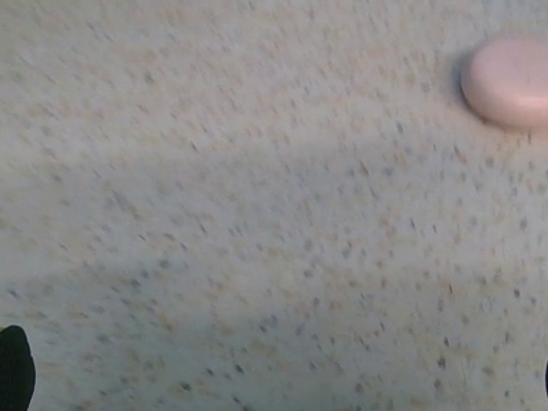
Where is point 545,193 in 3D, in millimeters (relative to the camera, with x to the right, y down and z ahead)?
(104, -5, 202)

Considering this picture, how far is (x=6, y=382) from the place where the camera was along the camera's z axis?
0.090 m

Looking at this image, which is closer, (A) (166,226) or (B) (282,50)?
(A) (166,226)

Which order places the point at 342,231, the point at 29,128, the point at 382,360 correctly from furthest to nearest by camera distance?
the point at 29,128, the point at 342,231, the point at 382,360

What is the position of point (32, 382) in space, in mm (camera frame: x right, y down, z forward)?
(-44, 32, 99)

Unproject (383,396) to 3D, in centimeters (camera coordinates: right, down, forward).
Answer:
(3.3, 5.7, 16.4)

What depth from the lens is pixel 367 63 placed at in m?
0.258

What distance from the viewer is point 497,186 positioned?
0.206m

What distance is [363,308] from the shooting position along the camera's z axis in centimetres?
18.2

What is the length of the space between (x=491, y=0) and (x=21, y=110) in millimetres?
251

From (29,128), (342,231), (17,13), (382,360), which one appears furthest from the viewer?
(17,13)

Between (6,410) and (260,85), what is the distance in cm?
19.2

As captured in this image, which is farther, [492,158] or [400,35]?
[400,35]

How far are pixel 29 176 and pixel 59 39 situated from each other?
0.339 ft

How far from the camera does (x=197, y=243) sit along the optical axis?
20.4cm

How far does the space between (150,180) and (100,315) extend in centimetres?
6.1

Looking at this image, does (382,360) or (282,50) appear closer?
(382,360)

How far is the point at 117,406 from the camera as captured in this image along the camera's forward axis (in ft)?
0.560

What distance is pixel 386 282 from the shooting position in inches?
7.35

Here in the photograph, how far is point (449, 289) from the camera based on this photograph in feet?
0.599

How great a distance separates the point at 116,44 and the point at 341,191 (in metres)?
0.159

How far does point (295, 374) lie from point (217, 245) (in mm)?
57

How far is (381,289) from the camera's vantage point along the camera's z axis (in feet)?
0.609
